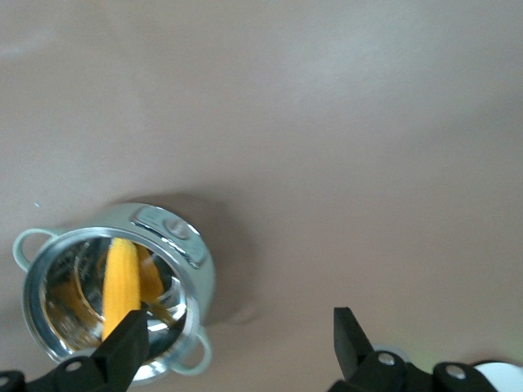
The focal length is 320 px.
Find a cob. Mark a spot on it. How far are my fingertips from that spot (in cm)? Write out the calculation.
Where the fingertips would meet: pixel (242, 312), depth ≈ 16.4 cm
Cob: pixel (120, 286), depth ≈ 45.9 cm
Ahead = object depth - fingertip depth = 45.9 - 16.4 = 29.5 cm
Right of the fingertips ≈ -19.8 cm
Down from the fingertips ≈ 7.0 cm
Distance = √(ahead² + right² + down²) = √(29.5² + (-19.8)² + 7.0²) = 36.2 cm
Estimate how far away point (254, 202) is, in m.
0.527
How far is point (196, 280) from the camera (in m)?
0.430
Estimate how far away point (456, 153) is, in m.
0.506
